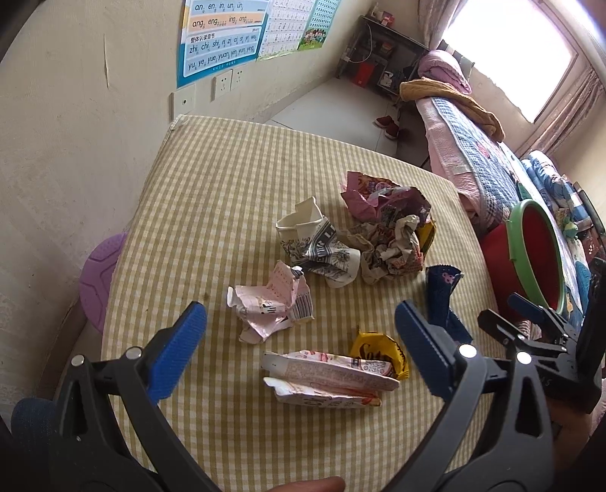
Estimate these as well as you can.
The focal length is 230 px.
Q: Give me the range from the camera to the small yellow wrapper at (382,354). Answer in inches. Tell me briefly.
A: 7.0in.
Q: depth of the yellow checked tablecloth at (212,196)
Answer in inches. Tell me briefly.
A: The depth is 9.5in.
Q: Give me the range from the camera to the flattened pink-white wrapper at (329,372). Answer in inches. Tell me briefly.
A: It's 6.1in away.
